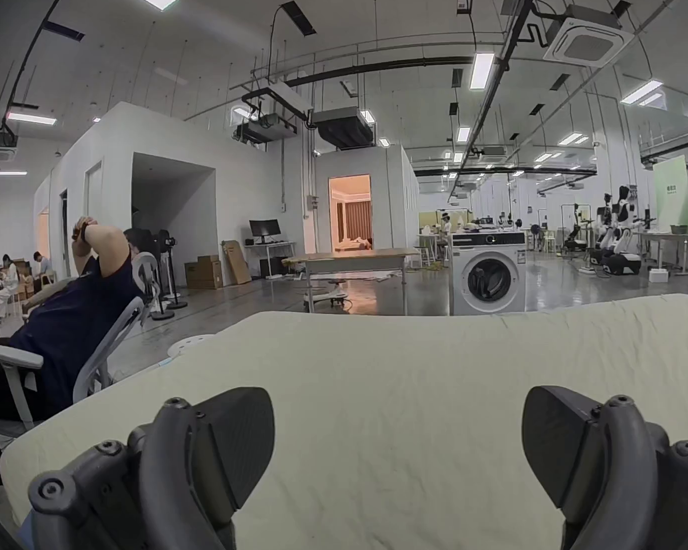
Point <443, 467> is at a depth of 0.32 metres.
As for point <224, 203> and point <592, 358>, the farther away is point <224, 203>.
Judging by eye, point <202, 231> is 5.28 metres from the camera.
The z-distance from the camera to point <249, 102> is 5.25 metres.
Measured from the camera, point <321, 126> is 5.62 metres away.
Relative to the camera, point <253, 135> sits at a depth of 5.93 metres.
distance from point <224, 203> to point <202, 231> is roughly 0.72 metres
